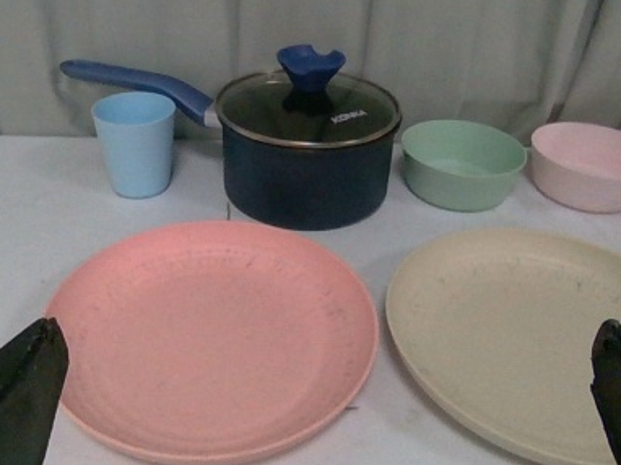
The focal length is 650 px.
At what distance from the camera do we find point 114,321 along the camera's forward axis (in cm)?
46.4

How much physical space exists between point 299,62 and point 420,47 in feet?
0.49

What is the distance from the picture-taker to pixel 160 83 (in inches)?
24.26

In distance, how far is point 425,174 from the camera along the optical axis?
2.034ft

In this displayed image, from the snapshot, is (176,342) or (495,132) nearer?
(176,342)

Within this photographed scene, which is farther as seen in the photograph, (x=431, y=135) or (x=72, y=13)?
(x=431, y=135)

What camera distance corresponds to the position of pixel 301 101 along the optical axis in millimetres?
585

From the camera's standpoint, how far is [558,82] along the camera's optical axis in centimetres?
66.9

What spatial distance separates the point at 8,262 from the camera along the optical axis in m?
0.53

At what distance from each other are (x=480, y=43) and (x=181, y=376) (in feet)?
1.44

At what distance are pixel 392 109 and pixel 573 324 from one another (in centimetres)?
23.3

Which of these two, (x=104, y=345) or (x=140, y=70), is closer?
(x=104, y=345)

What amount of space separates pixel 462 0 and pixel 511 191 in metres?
0.19

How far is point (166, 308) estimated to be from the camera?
1.582 ft

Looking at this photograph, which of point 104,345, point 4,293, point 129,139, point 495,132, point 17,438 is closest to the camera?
point 17,438

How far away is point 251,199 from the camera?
0.58m

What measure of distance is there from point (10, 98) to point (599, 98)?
0.62 m

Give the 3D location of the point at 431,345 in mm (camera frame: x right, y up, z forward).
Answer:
(83, -78, 466)

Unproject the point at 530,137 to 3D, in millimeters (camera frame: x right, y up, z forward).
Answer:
(236, 103, 713)

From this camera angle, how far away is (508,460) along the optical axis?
0.40 meters

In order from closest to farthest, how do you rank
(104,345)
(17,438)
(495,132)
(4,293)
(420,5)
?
(17,438), (104,345), (4,293), (420,5), (495,132)

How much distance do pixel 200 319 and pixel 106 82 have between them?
0.29 m

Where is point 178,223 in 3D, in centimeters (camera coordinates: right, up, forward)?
(-11.0, 0.8, 53.0)
